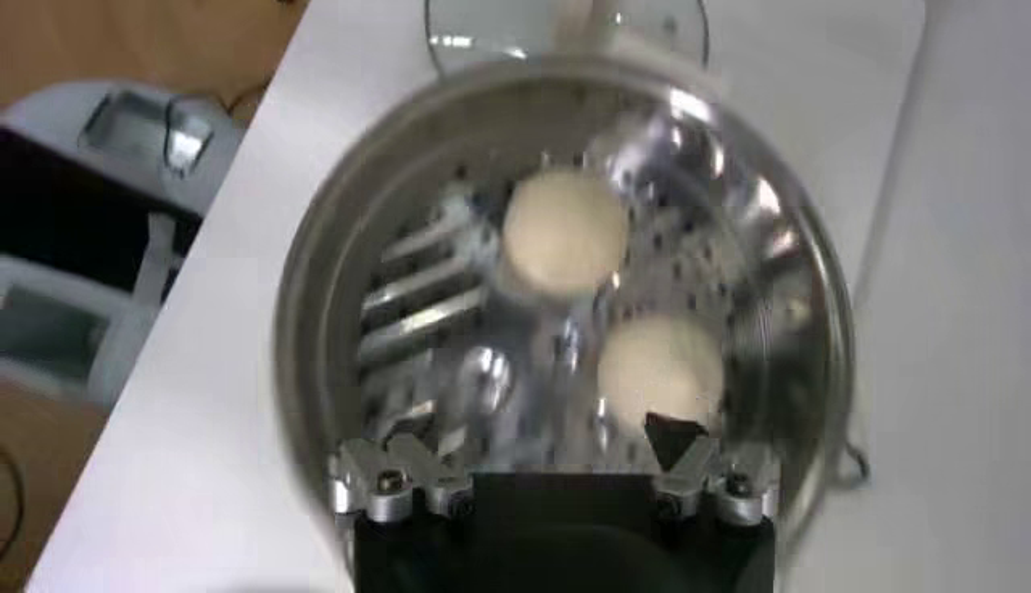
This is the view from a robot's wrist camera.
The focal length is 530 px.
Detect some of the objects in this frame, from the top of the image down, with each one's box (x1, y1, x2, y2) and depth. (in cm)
1. metal steamer pot: [275, 58, 854, 558], 32.0 cm
2. gray plastic machine: [0, 81, 243, 406], 81.9 cm

